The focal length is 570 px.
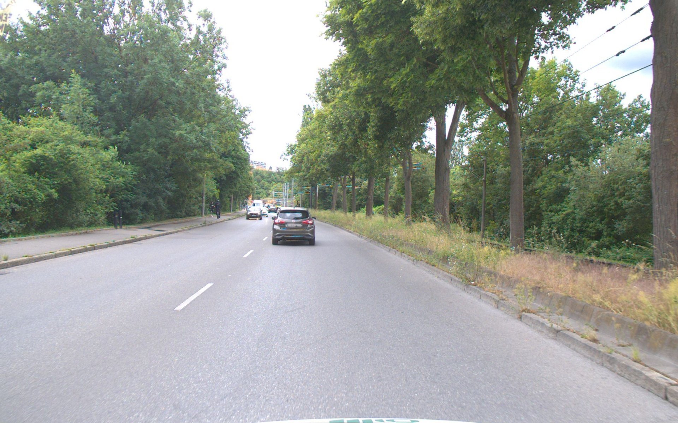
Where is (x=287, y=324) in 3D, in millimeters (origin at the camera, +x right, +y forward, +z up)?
(-740, 7458, -1448)

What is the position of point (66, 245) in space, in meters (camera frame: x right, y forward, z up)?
(-8.72, 17.89, -1.11)

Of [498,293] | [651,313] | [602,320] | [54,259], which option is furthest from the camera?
[54,259]

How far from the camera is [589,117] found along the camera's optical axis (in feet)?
136

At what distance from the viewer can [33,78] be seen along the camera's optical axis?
38290mm

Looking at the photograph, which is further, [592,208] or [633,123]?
[633,123]

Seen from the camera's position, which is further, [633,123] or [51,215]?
[633,123]

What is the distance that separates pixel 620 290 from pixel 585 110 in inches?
1446

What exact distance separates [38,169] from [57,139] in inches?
50.3

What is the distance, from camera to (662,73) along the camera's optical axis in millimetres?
9116

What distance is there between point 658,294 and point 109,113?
33.3m

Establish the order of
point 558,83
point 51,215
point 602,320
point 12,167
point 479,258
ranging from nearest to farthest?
point 602,320, point 479,258, point 12,167, point 51,215, point 558,83

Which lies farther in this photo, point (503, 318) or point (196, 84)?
point (196, 84)

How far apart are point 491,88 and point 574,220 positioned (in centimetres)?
2208

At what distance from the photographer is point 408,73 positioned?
14.6 m

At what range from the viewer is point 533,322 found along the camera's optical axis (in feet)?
25.5

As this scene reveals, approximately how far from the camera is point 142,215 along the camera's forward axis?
34.5 m

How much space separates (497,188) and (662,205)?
43537 mm

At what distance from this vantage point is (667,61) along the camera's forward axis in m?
9.08

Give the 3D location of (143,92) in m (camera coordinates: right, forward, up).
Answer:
(-11.91, 33.73, 6.50)

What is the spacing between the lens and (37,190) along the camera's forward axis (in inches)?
830

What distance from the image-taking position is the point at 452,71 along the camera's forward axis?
14.1m

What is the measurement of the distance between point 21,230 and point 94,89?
1511 centimetres
